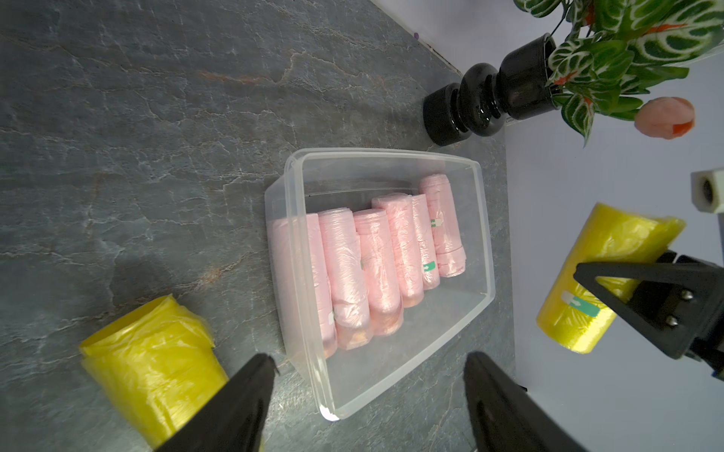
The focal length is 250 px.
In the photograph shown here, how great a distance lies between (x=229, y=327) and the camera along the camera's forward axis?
0.227m

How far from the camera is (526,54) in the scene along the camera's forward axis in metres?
0.329

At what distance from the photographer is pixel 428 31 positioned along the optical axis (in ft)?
1.484

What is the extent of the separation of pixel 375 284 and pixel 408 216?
0.298ft

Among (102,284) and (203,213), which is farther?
(203,213)

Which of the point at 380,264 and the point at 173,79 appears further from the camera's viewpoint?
the point at 380,264

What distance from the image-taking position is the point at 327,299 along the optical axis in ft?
0.790

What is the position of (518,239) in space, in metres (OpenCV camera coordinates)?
(0.401, 0.042, 0.663)

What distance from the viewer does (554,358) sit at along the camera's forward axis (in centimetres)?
62.2

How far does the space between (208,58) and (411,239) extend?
0.894 ft

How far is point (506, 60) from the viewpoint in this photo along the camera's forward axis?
0.352m

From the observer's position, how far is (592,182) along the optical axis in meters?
0.569

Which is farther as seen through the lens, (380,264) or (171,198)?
(380,264)

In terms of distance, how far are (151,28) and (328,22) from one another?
0.194 meters

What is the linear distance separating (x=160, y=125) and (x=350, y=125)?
0.662 ft

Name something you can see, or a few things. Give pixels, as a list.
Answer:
- storage box (395, 367)

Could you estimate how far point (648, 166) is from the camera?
0.511 m

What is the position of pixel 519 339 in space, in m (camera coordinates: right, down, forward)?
(0.408, 0.290, 0.671)
